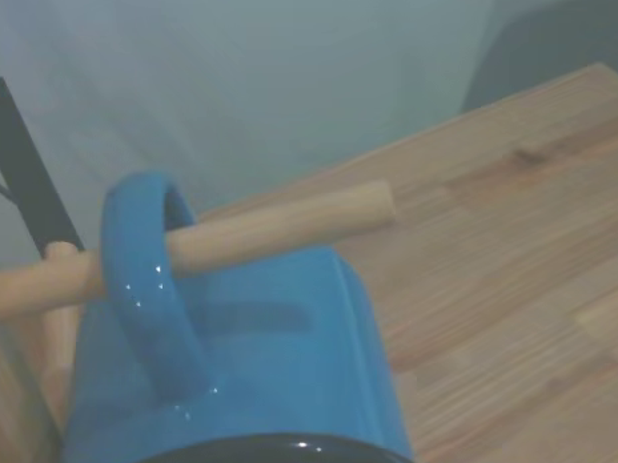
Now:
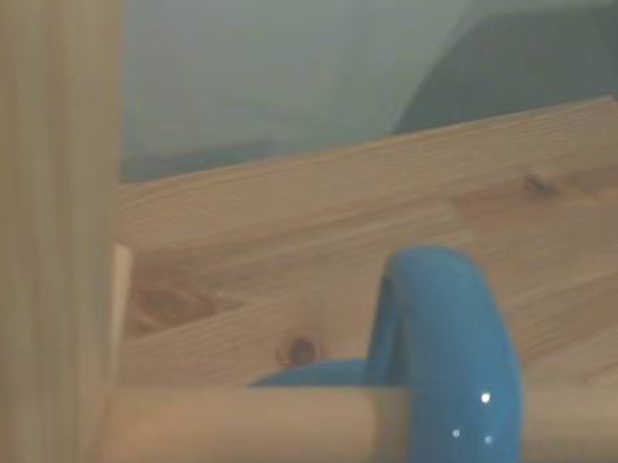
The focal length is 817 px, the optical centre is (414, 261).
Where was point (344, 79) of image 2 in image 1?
[392, 104]
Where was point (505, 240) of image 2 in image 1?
[495, 209]
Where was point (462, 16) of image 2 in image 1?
[490, 21]
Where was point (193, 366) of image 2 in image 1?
hidden
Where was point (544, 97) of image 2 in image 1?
hidden
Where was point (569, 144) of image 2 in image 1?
[557, 114]
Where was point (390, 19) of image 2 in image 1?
[420, 40]
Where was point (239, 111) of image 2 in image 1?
[303, 153]
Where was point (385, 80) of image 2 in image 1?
[431, 96]
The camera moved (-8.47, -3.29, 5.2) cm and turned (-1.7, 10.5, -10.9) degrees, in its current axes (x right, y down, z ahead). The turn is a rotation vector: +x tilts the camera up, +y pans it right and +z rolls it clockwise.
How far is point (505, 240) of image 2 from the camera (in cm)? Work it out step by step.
In image 1: (495, 209)
Lens distortion: small
Corrected for the turn = (495, 209) rotated by (1.7, -10.5, 10.9) degrees = (356, 187)
Disparity in x = 356 - 505 = -149 px
Pixels from centre = 356 - 414 = -58 px
Depth = (focal length · move right - pixels from centre · move ahead) / disparity = (817 · (-8.47) - (-58) · 5.2) / (-149) = (-6919.99 - (-301.6)) / (-149) = -6618.39 / (-149) = 44.4 cm
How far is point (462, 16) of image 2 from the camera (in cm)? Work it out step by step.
In image 1: (490, 21)
Lens distortion: small
Corrected for the turn = (490, 21) rotated by (1.7, -10.5, 10.9) degrees = (387, 0)
Disparity in x = 387 - 462 = -75 px
Pixels from centre = 387 - 414 = -27 px
Depth = (focal length · move right - pixels from centre · move ahead) / disparity = (817 · (-8.47) - (-27) · 5.2) / (-75) = (-6919.99 - (-140.4)) / (-75) = -6779.59 / (-75) = 90.4 cm
